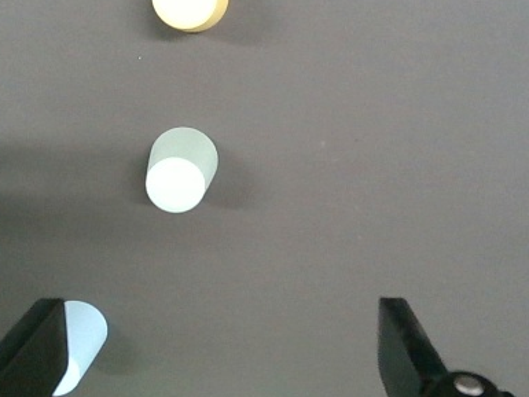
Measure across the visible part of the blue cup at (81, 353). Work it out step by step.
Actual size ≈ 9.5 cm
Endpoints: (78, 384), (87, 303)
Size in pixels = √((87 − 78)² + (384 − 303)²) = 81 px
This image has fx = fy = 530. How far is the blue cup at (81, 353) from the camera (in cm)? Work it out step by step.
Distance = focal length × actual size / size in pixels = 530 × 9.5 / 81 = 62.2 cm
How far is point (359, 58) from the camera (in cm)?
57.1
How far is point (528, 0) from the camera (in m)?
0.560
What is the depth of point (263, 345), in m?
0.651
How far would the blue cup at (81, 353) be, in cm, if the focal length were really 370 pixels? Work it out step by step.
Distance = focal length × actual size / size in pixels = 370 × 9.5 / 81 = 43.4 cm
